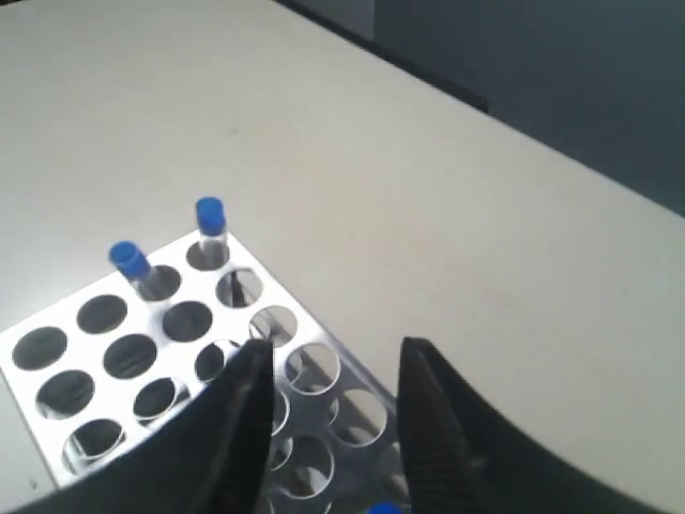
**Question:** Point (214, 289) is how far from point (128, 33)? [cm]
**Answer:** Around 48.0 cm, point to point.

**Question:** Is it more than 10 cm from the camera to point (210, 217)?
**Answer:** Yep

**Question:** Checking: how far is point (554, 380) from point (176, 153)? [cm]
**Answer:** About 33.7 cm, straight-line.

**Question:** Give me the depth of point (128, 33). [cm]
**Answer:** That's 60.4 cm.

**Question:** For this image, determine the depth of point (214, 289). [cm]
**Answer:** 23.8 cm from the camera.

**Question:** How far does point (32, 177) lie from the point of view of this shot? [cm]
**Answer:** The depth is 42.4 cm.

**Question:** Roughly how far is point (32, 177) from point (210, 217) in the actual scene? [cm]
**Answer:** Best guess: 28.0 cm.

